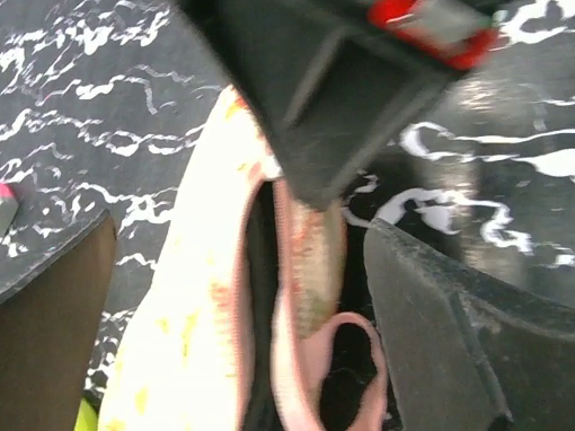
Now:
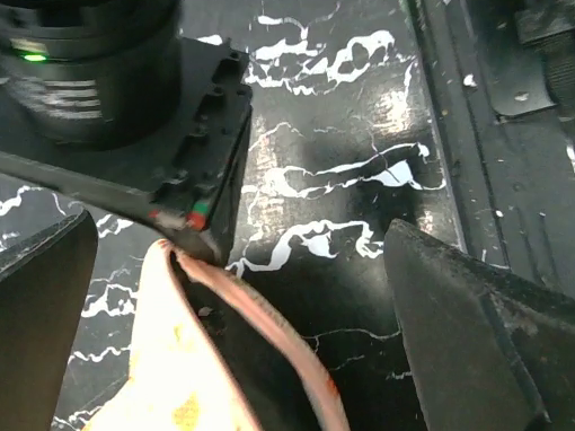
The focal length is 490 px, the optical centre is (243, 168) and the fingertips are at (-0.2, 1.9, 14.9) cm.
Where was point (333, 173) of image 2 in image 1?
[477, 142]
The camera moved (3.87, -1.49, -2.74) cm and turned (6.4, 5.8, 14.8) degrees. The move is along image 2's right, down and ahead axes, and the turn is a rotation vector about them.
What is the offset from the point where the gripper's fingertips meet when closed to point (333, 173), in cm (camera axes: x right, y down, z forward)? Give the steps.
In image 1: (477, 142)
Lens distortion: small
Corrected for the turn = (477, 142) rotated by (-6.4, -5.8, -14.8) degrees = (411, 146)
Disparity in x = 411 - 333 = 78 px
Pixels from centre = 411 - 243 = 168 px
Depth = (focal length * move right - pixels from centre * move ahead) / disparity = (490 * 3.87 - 168 * (-2.74)) / 78 = (1896.3 - (-460.32)) / 78 = 2356.62 / 78 = 30.2 cm
Right of the camera = (x - centre x) * depth / focal length = (333 - 243) * 30.2 / 490 = 5.5 cm
Down from the camera = (y - centre y) * depth / focal length = (173 - 168) * 30.2 / 490 = 0.3 cm
Offset = (right, down, depth) - fingertips = (5.5, 0.3, 30.2) - (-0.2, 1.9, 14.9) = (5.7, -1.6, 15.3) cm
Is that point where the fingertips would close? no
